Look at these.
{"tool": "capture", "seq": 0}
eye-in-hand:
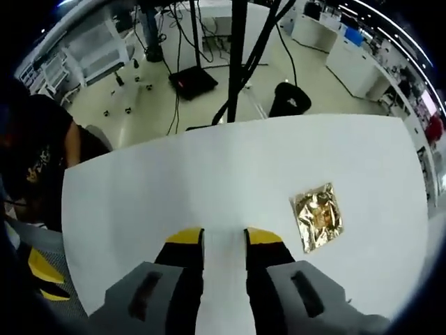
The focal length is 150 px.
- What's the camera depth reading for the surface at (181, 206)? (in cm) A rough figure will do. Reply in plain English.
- 14cm, roughly.
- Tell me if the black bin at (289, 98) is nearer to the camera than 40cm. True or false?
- False
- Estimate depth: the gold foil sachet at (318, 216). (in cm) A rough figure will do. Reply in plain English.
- 13cm, roughly.
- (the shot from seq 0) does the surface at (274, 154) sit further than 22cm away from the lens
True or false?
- False
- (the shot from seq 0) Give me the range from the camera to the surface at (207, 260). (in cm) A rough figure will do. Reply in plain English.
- It's roughly 12cm from the lens.
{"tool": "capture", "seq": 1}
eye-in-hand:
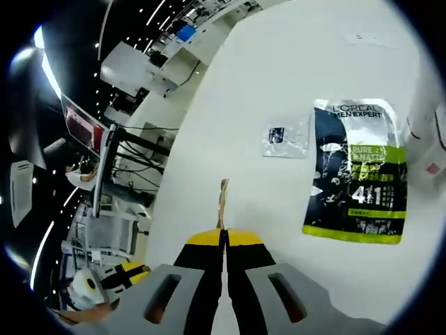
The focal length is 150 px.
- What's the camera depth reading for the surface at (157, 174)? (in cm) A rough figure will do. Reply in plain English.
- I'd estimate 167cm.
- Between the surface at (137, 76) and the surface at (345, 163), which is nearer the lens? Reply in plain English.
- The surface at (345, 163) is the nearer one.
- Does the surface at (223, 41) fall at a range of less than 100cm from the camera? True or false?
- False
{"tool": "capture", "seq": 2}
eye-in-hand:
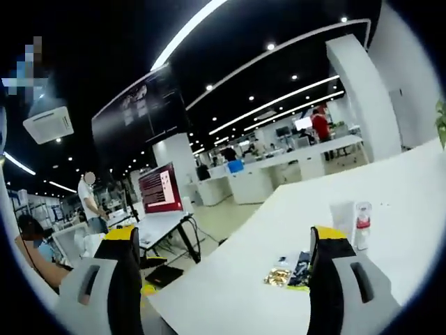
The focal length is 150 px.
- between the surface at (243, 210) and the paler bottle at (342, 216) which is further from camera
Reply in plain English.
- Looks like the surface at (243, 210).
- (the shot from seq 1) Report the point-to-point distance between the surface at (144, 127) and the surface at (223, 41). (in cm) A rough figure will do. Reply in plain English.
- About 188cm, straight-line.
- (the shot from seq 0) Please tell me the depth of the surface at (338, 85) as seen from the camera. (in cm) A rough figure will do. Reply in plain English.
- 149cm, roughly.
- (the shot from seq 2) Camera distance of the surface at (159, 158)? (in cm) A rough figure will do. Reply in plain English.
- I'd say 485cm.
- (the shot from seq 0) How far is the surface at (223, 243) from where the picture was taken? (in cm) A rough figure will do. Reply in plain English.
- Its depth is about 12cm.
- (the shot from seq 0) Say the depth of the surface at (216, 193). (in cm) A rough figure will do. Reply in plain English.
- Maybe 14cm.
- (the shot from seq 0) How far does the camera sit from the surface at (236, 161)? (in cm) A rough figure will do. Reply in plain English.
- 15cm, roughly.
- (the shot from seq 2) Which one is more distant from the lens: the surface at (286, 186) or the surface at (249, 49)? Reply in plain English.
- Farther: the surface at (249, 49)
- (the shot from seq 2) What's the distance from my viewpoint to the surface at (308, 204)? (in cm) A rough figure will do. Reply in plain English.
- Its depth is about 66cm.
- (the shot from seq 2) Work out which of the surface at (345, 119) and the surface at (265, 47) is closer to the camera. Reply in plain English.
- Should be the surface at (265, 47).
